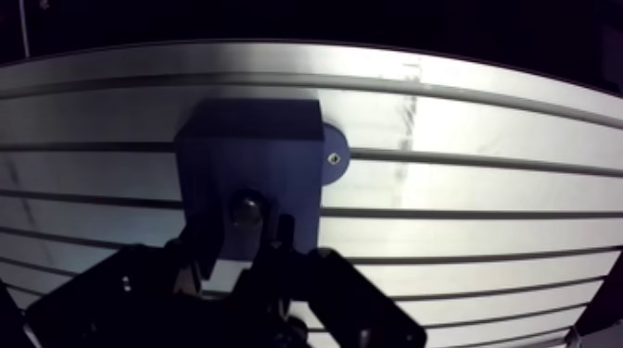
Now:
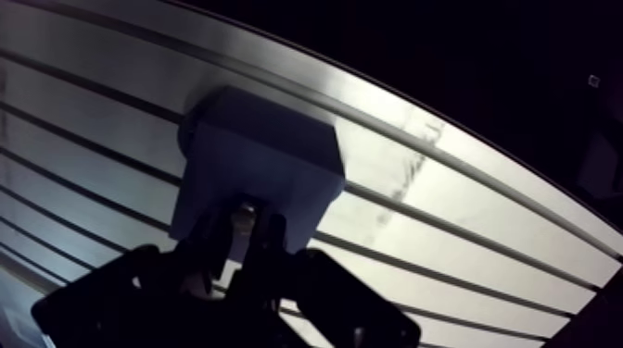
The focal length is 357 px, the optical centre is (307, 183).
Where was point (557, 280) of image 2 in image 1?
[606, 180]
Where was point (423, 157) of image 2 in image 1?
[414, 98]
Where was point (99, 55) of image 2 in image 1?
[85, 117]
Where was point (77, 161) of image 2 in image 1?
[101, 220]
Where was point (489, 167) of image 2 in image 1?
[486, 85]
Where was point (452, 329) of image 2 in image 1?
[519, 266]
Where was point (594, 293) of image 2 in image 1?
out of view
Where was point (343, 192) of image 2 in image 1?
[351, 161]
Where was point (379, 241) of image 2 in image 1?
[406, 198]
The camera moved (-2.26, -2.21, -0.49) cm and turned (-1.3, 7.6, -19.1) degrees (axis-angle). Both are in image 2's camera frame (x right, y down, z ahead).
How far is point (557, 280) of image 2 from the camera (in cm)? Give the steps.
Same point in image 1: (606, 180)
Lens distortion: too large to triangulate
Depth by eye: about 30.5 cm
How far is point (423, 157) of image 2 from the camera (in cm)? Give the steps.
Same point in image 1: (414, 98)
Lens distortion: too large to triangulate
Depth by eye: about 24.1 cm
